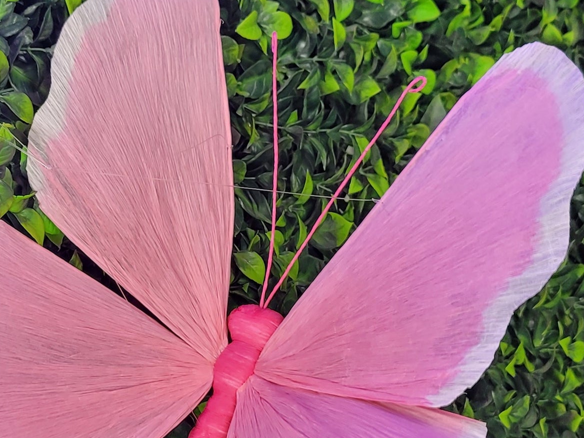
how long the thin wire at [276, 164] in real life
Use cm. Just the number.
14.2
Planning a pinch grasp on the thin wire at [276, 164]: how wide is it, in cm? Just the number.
0.2
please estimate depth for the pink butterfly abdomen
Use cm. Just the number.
44.9
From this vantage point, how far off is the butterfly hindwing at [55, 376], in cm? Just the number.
43.4
